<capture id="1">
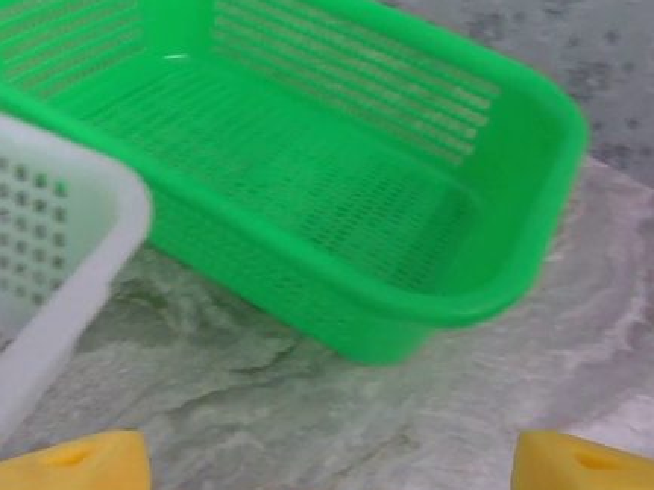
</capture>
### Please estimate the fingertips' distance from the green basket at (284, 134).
15.6 inches.

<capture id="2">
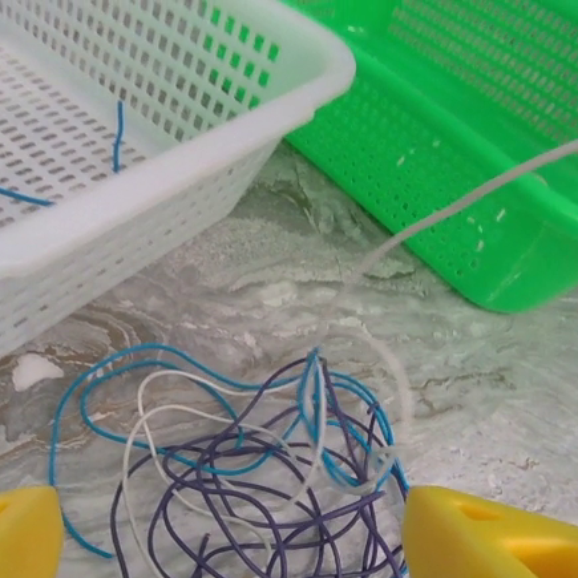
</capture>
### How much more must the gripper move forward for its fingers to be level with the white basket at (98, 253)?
5.1 inches.

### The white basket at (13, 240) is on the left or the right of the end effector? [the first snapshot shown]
Left.

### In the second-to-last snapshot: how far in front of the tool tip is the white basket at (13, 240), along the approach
7.5 inches.

